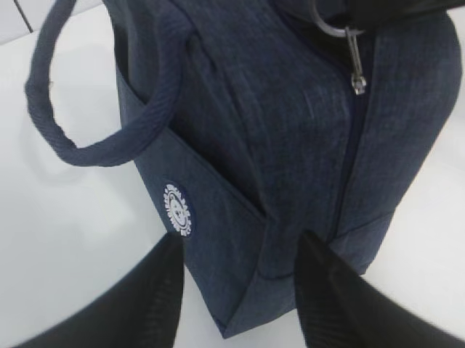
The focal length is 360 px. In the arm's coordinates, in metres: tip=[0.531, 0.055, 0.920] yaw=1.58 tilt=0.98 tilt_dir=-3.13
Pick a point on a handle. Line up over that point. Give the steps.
Handle: pixel (126, 144)
Where the gripper would land: (237, 320)
Error right in the picture: about -0.054 m
Error up in the picture: about 0.062 m
Picture right, in the arm's axes = (cos(yaw), sin(yaw)) = (cos(1.58), sin(1.58)) = (-0.009, 1.000)
Picture up, in the arm's axes = (-sin(yaw), cos(yaw)) = (-1.000, -0.009)
Move = error right * picture right + error up * picture up = -0.054 * (-0.009, 1.000) + 0.062 * (-1.000, -0.009) = (-0.062, -0.055) m
Target = tip + move = (0.531, 0.055) + (-0.062, -0.055) = (0.469, 0.000) m
Distance to move = sqrt((-0.062)^2 + (-0.055)^2) = 0.083 m
Lined up to begin with (within 0.02 m)? 0.083 >= 0.02, so no
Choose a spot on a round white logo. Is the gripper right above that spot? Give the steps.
Round white logo: pixel (176, 206)
Where the gripper would land: (237, 320)
Error right in the picture: about -0.038 m
Error up in the picture: about 0.062 m
Picture right, in the arm's axes = (cos(yaw), sin(yaw)) = (cos(1.58), sin(1.58)) = (-0.009, 1.000)
Picture up, in the arm's axes = (-sin(yaw), cos(yaw)) = (-1.000, -0.009)
Move = error right * picture right + error up * picture up = -0.038 * (-0.009, 1.000) + 0.062 * (-1.000, -0.009) = (-0.062, -0.039) m
Target = tip + move = (0.531, 0.055) + (-0.062, -0.039) = (0.469, 0.016) m
Distance to move = sqrt((-0.062)^2 + (-0.039)^2) = 0.073 m
Lined up (within 0.02 m)? 0.073 >= 0.02, so no
